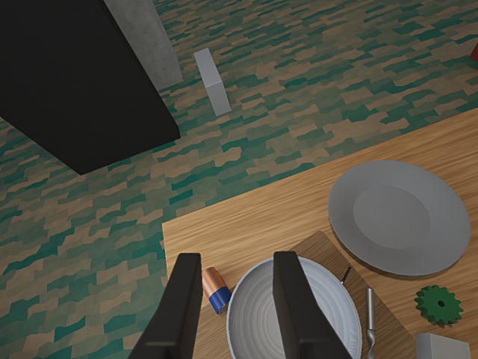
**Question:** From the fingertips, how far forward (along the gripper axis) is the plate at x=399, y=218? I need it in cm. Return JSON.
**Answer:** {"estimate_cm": 28.6}

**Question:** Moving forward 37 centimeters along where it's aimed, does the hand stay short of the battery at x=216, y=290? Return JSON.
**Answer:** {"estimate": false}

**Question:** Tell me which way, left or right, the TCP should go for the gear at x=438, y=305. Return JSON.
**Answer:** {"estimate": "right"}

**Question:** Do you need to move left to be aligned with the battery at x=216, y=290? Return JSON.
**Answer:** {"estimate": true}

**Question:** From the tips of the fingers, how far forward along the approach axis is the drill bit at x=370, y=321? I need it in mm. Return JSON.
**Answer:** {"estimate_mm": 186}

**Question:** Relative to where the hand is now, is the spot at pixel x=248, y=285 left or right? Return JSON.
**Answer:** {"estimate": "right"}

